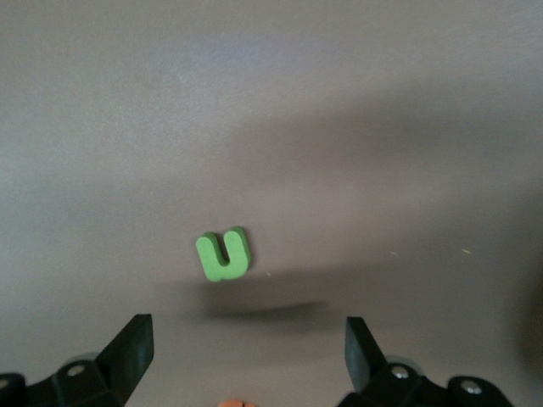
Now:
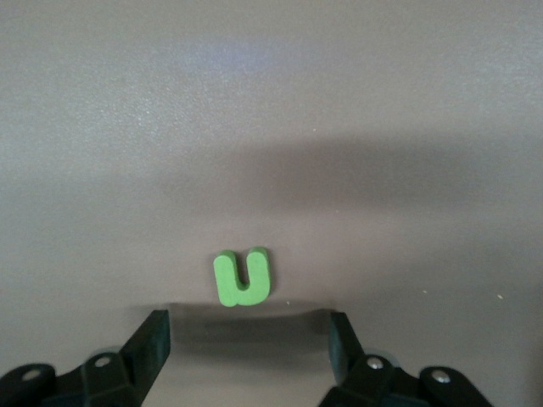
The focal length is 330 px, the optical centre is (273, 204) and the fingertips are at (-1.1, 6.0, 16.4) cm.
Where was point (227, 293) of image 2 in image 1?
[212, 270]
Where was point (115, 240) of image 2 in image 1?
[113, 233]
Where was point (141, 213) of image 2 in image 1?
[131, 207]
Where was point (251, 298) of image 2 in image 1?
[233, 273]
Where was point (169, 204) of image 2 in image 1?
[153, 197]
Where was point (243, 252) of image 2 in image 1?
[222, 232]
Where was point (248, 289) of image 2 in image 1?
[229, 265]
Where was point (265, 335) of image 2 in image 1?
[252, 304]
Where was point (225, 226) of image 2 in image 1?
[204, 210]
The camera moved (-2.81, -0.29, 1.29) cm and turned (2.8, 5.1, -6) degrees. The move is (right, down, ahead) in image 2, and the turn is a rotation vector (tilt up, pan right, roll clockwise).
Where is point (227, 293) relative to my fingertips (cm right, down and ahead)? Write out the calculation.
In image 1: (212, 270)
Lens distortion: small
Without the rotation = (212, 270) rotated by (-2.8, -5.1, 6) degrees = (173, 280)
Parallax in x = 173 - 227 = -54 px
Pixels from centre = 173 - 273 = -100 px
Depth = (focal length * move right - pixels from centre * move ahead) / parallax = (330 * (-2.81) - (-100) * 1.29) / (-54) = (-927.3 - (-129)) / (-54) = -798.3 / (-54) = 14.8 cm
Right of the camera = (x - centre x) * depth / focal length = (227 - 273) * 14.8 / 330 = -2.1 cm
Down from the camera = (y - centre y) * depth / focal length = (293 - 204) * 14.8 / 330 = 4.0 cm
From the fingertips = (right, down, depth) - fingertips = (-2.1, 4.0, 14.8) - (-1.1, 6.0, 16.4) = (-1.0, -2.0, -1.6) cm
Between the fingers? no
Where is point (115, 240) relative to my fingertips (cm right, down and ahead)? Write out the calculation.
In image 1: (113, 233)
Lens distortion: small
Without the rotation = (113, 233) rotated by (-2.8, -5.1, 6) degrees = (71, 232)
Parallax in x = 71 - 115 = -44 px
Pixels from centre = 71 - 273 = -202 px
Depth = (focal length * move right - pixels from centre * move ahead) / parallax = (330 * (-2.81) - (-202) * 1.29) / (-44) = (-927.3 - (-260.58)) / (-44) = -666.72 / (-44) = 15.2 cm
Right of the camera = (x - centre x) * depth / focal length = (115 - 273) * 15.2 / 330 = -7.3 cm
Down from the camera = (y - centre y) * depth / focal length = (240 - 204) * 15.2 / 330 = 1.7 cm
From the fingertips = (right, down, depth) - fingertips = (-7.3, 1.7, 15.2) - (-1.1, 6.0, 16.4) = (-6.2, -4.3, -1.2) cm
Between the fingers? no
